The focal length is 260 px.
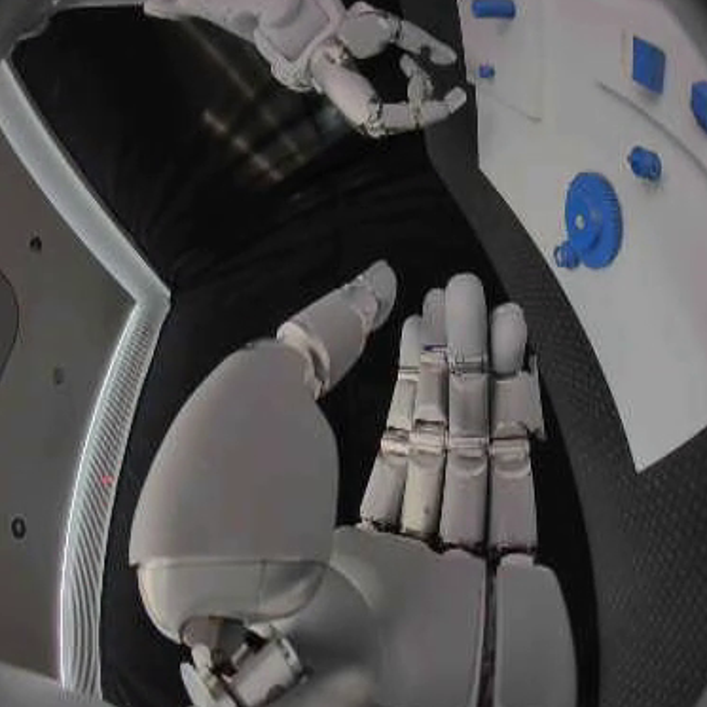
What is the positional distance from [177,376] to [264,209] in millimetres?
901

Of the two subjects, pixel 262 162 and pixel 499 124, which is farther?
pixel 262 162

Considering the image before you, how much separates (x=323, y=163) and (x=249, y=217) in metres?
0.500

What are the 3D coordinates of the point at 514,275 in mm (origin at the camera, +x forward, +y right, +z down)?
(328, 229, -93)

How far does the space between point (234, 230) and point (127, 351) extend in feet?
3.197

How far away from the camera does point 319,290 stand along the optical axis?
3.493 ft

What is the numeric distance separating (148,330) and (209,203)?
86.0cm

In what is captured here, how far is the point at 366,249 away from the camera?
3.472 ft

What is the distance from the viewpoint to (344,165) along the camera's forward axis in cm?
118.6

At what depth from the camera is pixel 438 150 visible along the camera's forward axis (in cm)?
49.2

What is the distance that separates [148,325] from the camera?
1.493 meters

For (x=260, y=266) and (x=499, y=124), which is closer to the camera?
(x=499, y=124)

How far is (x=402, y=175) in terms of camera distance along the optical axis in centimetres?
115.6

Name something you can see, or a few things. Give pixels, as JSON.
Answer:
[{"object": "gear", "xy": [588, 222]}]

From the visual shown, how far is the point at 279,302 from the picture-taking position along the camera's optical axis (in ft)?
3.724

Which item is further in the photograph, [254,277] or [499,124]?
[254,277]

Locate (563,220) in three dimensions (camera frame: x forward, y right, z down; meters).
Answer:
(0.191, 0.200, -0.106)

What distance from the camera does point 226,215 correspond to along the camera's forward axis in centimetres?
133.1
